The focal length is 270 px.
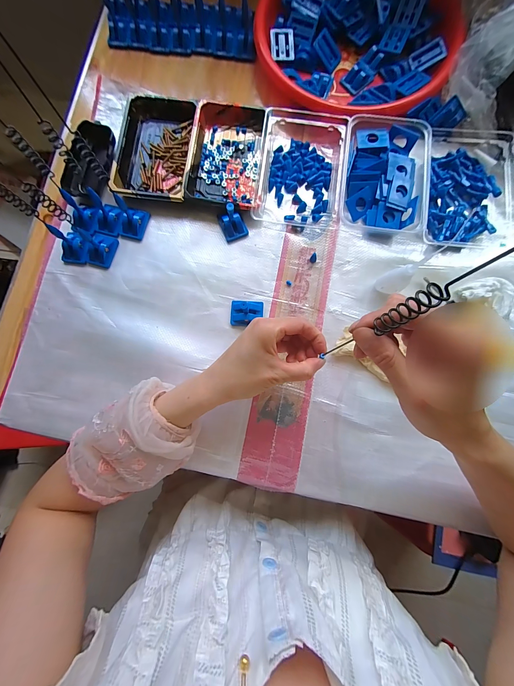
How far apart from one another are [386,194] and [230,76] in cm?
32.7

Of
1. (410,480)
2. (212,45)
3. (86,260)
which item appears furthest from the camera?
(212,45)

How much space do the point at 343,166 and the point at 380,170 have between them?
0.052 metres

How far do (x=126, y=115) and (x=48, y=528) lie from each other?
1.777ft

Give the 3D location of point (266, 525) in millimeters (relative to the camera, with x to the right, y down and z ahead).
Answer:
(14, 261, 378)

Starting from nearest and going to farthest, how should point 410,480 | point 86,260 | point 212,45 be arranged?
point 410,480, point 86,260, point 212,45

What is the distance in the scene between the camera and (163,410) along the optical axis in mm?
279

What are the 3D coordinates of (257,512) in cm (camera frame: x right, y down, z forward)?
(0.0, 26.0, 40.8)

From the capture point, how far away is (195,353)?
35.9cm

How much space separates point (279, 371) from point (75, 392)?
0.923ft

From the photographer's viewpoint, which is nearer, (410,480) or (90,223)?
(410,480)

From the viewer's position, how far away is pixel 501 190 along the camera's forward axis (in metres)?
0.371

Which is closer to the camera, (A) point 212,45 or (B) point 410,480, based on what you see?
(B) point 410,480

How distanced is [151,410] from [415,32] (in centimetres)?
65.8

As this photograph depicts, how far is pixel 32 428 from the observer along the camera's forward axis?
1.140 ft

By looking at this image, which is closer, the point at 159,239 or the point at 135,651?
the point at 135,651

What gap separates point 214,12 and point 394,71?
304 mm

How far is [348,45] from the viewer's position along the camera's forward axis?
0.422 meters

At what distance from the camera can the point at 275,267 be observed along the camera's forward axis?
0.379m

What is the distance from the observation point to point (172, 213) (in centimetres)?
39.3

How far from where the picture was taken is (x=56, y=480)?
0.295 metres

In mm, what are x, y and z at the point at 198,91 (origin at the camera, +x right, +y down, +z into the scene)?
(-96, -409, 432)

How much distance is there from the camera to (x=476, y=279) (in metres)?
0.363
